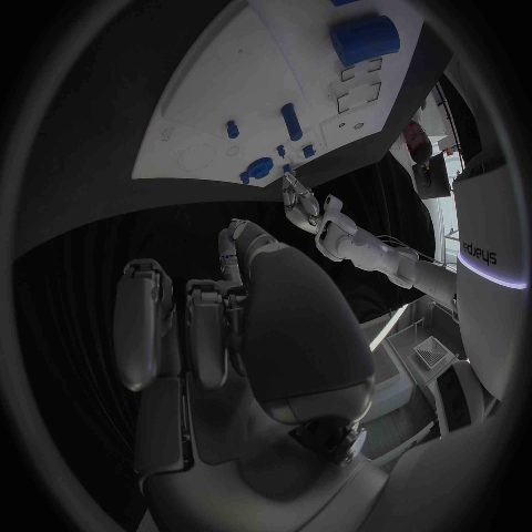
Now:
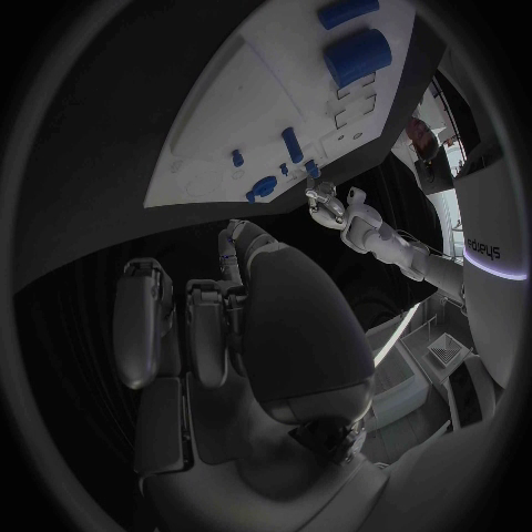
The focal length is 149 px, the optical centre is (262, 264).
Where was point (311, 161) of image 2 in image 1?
[310, 146]
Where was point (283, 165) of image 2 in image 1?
[280, 147]
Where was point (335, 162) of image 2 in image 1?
[333, 152]
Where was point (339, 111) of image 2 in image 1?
[342, 94]
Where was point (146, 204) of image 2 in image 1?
[135, 175]
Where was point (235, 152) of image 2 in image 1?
[230, 123]
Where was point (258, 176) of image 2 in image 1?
[254, 156]
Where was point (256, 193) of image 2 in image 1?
[251, 174]
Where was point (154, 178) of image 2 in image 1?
[144, 146]
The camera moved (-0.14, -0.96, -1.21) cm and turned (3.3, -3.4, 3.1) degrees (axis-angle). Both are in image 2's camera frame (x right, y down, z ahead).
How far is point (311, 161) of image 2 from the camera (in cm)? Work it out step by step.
In image 1: (310, 146)
Lens distortion: too large to triangulate
Estimated depth ≈ 29.0 cm
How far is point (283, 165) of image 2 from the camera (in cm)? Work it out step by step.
In image 1: (280, 147)
Lens distortion: too large to triangulate
Estimated depth ≈ 27.9 cm
